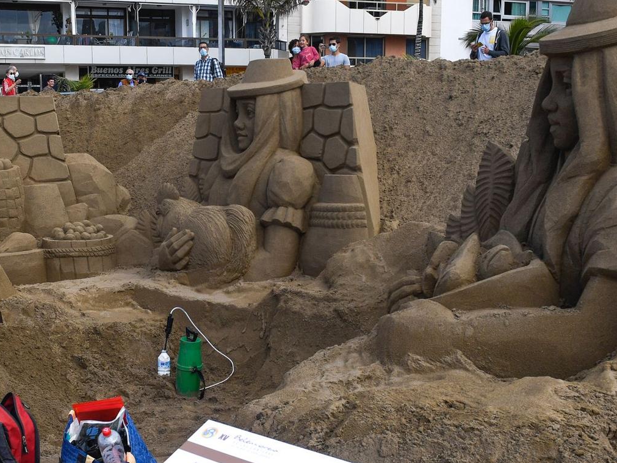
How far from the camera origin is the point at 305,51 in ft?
41.4

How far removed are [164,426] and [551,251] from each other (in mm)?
2508

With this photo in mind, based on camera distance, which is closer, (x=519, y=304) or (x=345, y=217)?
(x=519, y=304)

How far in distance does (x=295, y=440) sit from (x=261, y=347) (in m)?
2.75

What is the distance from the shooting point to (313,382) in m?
4.10

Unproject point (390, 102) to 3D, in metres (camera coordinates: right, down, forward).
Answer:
(0.89, -1.43, 9.78)

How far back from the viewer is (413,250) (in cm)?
627

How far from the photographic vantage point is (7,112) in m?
8.03

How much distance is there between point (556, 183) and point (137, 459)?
2540mm

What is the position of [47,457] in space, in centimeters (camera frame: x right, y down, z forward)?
(-144, 125, 457)

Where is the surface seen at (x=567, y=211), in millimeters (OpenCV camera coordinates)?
(1276, -98, 4452)

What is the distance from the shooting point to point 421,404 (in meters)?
3.45

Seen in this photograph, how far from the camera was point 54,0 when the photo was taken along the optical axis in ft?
73.0

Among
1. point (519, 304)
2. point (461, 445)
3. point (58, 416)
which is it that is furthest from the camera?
point (58, 416)

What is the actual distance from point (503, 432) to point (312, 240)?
4002 millimetres

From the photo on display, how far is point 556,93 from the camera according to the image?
4.67 metres

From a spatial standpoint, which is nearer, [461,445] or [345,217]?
[461,445]

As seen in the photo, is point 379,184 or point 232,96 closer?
point 232,96

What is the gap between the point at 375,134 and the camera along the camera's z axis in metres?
9.54

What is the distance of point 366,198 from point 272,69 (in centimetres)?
138

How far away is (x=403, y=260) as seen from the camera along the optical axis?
6257 millimetres

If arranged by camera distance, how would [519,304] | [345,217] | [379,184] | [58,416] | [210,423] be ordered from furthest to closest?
[379,184], [345,217], [58,416], [519,304], [210,423]

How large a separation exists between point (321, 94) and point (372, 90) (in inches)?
114
